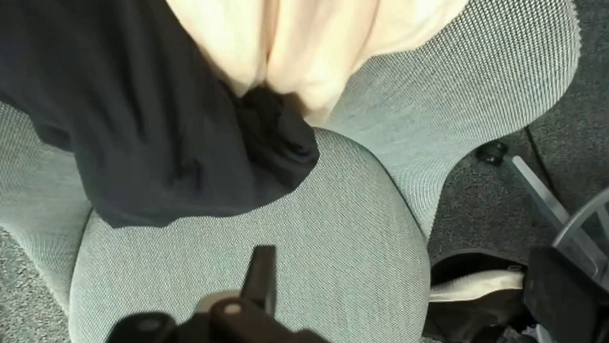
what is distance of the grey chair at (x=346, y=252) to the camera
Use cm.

56.8 cm

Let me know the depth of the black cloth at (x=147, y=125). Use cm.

19.7 cm

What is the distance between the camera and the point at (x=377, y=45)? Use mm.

247 mm

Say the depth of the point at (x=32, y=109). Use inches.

7.2 in

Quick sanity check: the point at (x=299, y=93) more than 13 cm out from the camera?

Yep

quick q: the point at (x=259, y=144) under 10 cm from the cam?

Nope

